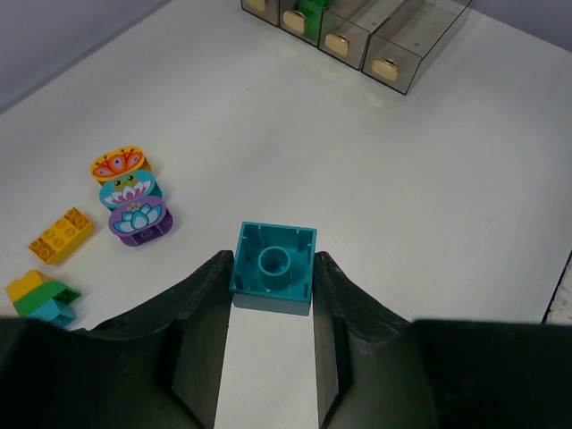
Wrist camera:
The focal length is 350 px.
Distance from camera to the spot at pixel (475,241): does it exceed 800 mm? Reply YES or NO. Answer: NO
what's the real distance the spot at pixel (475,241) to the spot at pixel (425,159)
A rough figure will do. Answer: The real-world distance between the spot at pixel (475,241) and the spot at pixel (425,159) is approximately 122 mm.
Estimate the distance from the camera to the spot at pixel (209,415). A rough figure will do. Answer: Relative to the camera, the spot at pixel (209,415) sits at a depth of 103 mm.
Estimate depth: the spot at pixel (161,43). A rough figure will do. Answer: The camera sees the spot at pixel (161,43) at a depth of 542 mm.
